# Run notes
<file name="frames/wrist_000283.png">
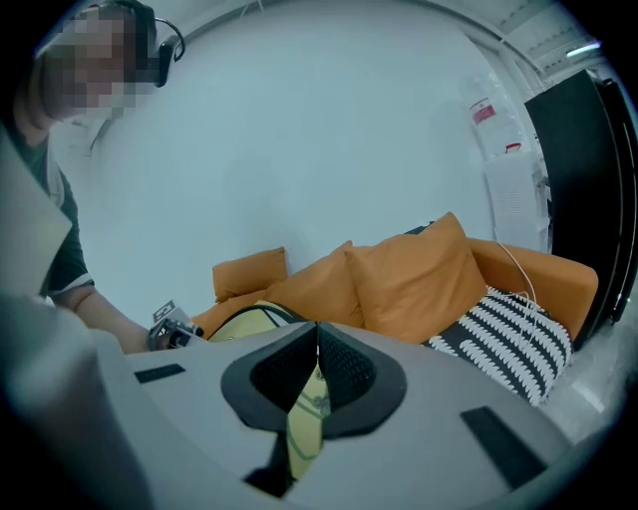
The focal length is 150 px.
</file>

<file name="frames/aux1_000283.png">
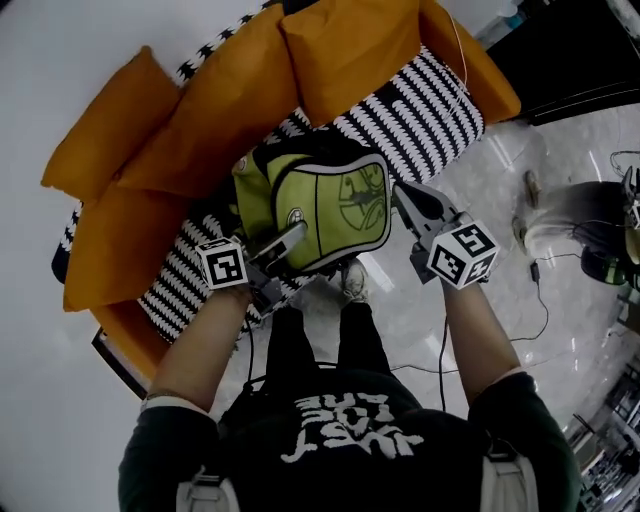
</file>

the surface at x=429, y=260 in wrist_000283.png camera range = 38.2 cm.
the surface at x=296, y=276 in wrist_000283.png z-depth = 50.8 cm.
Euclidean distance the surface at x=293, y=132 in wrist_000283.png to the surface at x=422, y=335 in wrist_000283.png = 89.3 cm.
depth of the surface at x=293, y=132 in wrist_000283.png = 55.9 cm.
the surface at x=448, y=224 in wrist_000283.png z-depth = 43.5 cm.
